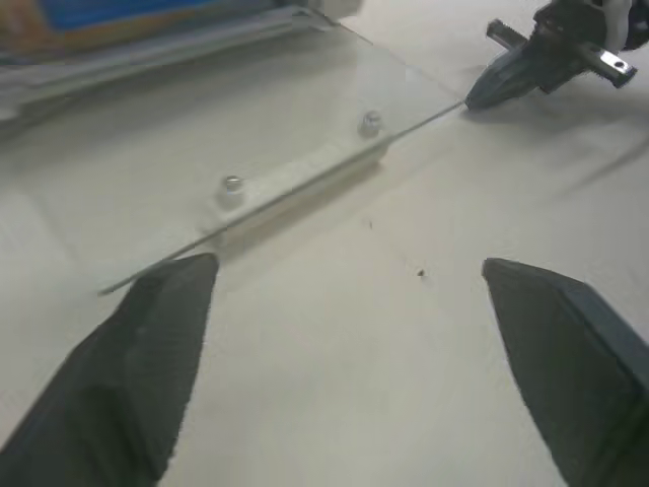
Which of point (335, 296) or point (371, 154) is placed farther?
point (371, 154)

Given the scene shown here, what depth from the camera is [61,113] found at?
0.789 ft

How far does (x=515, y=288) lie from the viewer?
0.088m

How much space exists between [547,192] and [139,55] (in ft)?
0.864

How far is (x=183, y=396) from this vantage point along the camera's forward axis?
7.6 centimetres

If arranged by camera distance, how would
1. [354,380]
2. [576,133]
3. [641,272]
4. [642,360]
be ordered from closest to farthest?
[642,360] → [354,380] → [641,272] → [576,133]

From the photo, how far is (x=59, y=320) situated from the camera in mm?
166

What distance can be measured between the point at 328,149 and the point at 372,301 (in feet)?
0.354

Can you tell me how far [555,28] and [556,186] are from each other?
0.400ft

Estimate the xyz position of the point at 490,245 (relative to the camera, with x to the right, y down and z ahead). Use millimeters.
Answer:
(90, 0, 216)

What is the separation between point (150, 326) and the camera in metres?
0.066

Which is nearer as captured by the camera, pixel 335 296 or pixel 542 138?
pixel 335 296

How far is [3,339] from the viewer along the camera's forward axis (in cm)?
15.9

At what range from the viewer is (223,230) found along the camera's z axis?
0.202m

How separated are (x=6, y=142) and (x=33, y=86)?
0.040 m

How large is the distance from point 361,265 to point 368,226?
2.6 cm

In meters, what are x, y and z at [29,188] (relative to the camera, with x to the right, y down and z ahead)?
(-0.156, -0.030, 0.209)

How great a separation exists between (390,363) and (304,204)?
9.7 centimetres

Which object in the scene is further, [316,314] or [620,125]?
[620,125]

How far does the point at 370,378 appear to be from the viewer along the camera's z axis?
0.162m

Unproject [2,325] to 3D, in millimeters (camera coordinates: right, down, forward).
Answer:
(-133, 33, 163)

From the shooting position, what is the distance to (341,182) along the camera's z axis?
0.767 feet

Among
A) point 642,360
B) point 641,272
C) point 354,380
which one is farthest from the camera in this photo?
point 641,272
